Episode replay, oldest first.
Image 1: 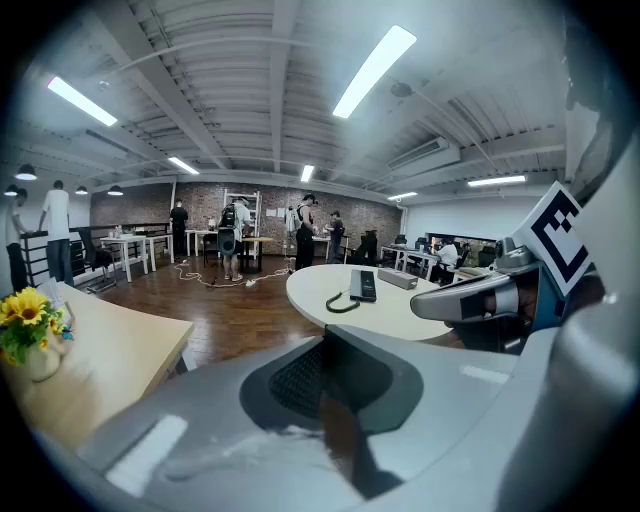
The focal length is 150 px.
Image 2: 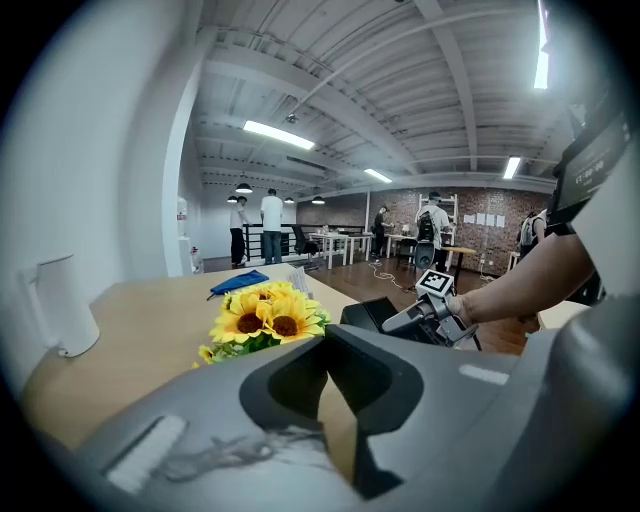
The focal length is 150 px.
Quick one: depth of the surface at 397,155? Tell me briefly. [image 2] Approximately 2.77 m.
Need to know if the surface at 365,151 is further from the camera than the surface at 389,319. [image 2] yes
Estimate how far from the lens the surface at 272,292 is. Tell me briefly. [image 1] Estimated at 2.25 m.
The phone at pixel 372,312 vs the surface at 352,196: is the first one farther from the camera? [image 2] no
